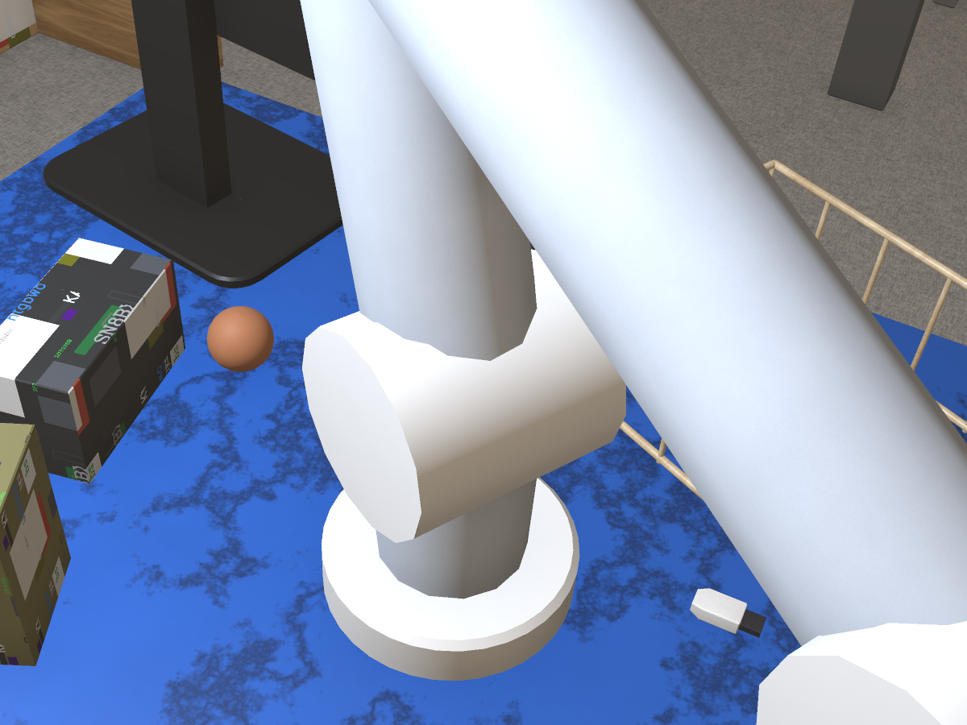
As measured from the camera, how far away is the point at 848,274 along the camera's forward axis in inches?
77.02

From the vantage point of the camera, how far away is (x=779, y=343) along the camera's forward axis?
378mm

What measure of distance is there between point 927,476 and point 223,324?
1.646 ft

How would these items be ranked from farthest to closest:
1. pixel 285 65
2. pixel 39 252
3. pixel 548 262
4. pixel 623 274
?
pixel 39 252 > pixel 285 65 > pixel 548 262 > pixel 623 274

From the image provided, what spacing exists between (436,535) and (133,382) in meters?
0.25

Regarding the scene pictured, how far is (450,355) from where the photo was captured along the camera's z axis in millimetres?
529

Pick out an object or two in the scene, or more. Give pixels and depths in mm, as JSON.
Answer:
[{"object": "plug", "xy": [726, 612], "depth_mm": 665}, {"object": "box", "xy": [89, 352], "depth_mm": 687}]

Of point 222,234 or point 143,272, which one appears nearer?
point 143,272

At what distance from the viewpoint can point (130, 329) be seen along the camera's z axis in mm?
718

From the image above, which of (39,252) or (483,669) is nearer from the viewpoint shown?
(483,669)

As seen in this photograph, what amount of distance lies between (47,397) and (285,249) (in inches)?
9.78

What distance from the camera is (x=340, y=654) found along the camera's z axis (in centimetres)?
64.1

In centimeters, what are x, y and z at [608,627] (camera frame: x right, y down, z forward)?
(6.9, 14.6, 66.5)

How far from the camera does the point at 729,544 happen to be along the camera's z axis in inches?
28.09

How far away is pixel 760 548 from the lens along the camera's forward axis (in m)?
0.39

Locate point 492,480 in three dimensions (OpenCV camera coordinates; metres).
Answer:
(0.004, 0.053, 0.545)

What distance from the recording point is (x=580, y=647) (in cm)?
65.4

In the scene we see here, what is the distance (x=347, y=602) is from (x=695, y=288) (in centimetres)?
31.6
